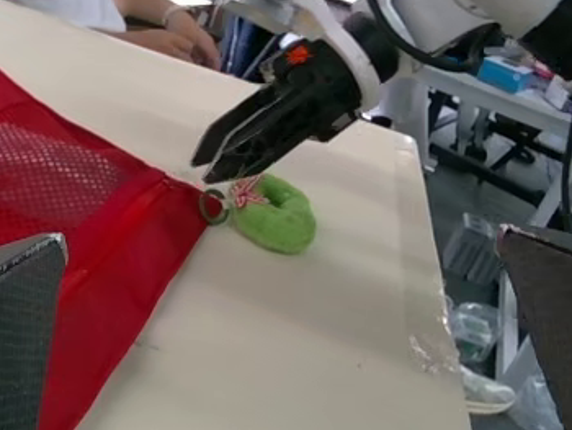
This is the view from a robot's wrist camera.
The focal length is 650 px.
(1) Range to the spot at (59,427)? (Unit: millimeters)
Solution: Approximately 223 millimeters.
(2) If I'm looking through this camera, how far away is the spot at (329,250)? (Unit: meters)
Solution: Depth: 0.409 meters.
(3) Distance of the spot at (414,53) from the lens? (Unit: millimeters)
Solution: I'd estimate 380 millimeters.
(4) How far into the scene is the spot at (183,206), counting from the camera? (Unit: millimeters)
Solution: Around 363 millimeters.
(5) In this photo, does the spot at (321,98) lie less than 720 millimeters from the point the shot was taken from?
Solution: yes
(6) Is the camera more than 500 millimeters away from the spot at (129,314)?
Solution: no
